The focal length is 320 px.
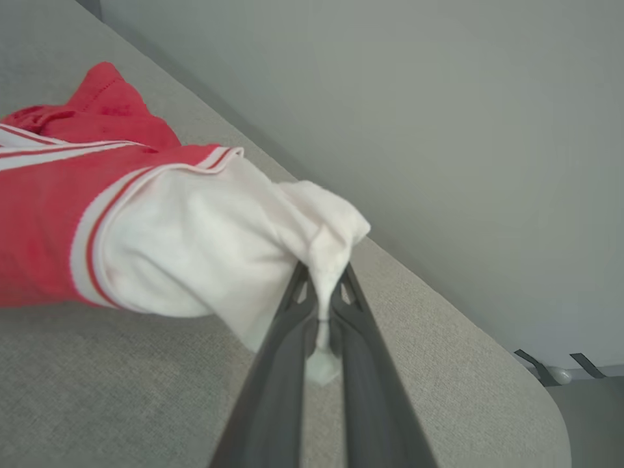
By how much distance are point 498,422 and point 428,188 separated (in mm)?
300

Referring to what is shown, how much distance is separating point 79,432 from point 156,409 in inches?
1.67

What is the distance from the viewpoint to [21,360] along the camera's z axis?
0.18 metres

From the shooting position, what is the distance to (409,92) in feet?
1.30

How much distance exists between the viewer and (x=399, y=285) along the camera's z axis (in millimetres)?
335

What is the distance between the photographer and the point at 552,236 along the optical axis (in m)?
0.41

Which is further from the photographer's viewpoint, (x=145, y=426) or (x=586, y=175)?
(x=586, y=175)

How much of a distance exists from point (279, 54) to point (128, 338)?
0.43 metres

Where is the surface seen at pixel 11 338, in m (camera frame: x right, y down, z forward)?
(-0.181, 0.063, 0.185)

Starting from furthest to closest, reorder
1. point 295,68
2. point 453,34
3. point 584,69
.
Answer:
1. point 295,68
2. point 453,34
3. point 584,69

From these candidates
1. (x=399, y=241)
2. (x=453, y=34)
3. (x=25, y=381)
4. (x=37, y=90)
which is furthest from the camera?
(x=399, y=241)

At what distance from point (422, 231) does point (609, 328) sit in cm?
29.8

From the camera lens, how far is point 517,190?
398mm

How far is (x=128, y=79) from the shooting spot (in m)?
0.30

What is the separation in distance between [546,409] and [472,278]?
0.22 metres

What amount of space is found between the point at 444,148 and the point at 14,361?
463mm

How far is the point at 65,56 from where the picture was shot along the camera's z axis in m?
0.28

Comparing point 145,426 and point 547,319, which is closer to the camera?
point 145,426

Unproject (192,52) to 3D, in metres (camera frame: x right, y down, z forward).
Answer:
(-0.206, -0.313, 0.540)

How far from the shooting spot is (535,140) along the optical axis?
0.35 m

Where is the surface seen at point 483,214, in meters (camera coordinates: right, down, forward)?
(0.241, -0.028, 0.446)

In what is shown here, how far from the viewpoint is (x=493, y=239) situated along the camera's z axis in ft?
1.52

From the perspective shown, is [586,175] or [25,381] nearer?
[25,381]
